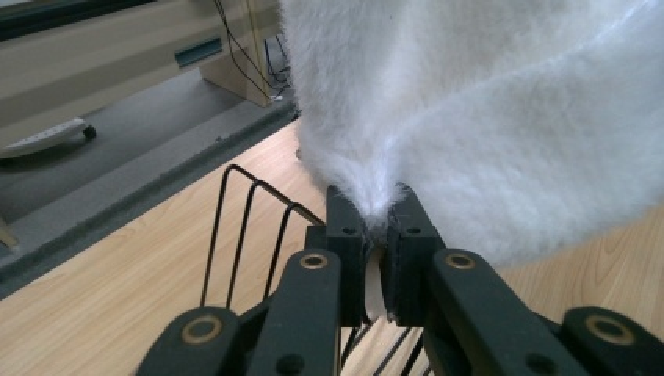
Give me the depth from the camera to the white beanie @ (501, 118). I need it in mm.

109 mm

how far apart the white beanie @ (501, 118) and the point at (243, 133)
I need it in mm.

1584 mm

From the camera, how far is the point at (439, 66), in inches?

4.5 in

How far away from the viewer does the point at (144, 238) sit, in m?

0.411 m

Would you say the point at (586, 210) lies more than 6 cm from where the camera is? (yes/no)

yes

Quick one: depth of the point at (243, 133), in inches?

63.1 in

